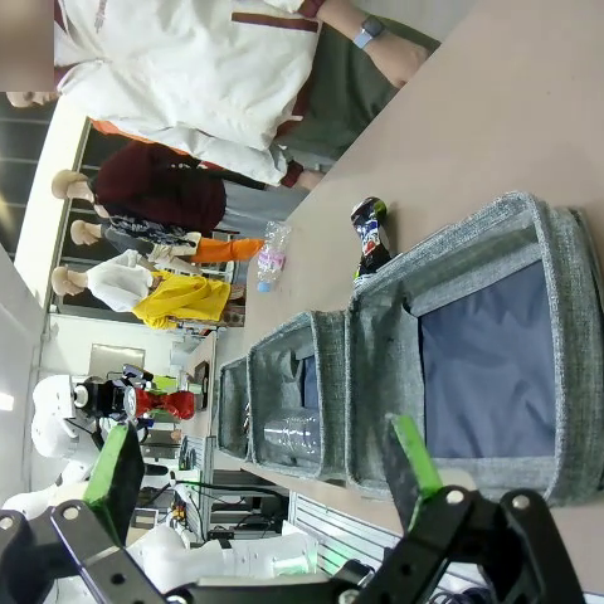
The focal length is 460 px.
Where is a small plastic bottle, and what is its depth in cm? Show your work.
Location: (272, 252)
Edge pixels: (263, 290), (280, 223)
Size in pixels = √((280 − 263)² + (290 − 223)²) = 69 px
Actual size ≈ 16.5 cm
Distance = focal length × actual size / size in pixels = 460 × 16.5 / 69 = 110.0 cm
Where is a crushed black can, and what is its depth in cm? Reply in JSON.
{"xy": [368, 217], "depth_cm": 58.3}
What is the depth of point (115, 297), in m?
2.678
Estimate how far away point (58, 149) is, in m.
5.697
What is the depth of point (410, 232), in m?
0.551
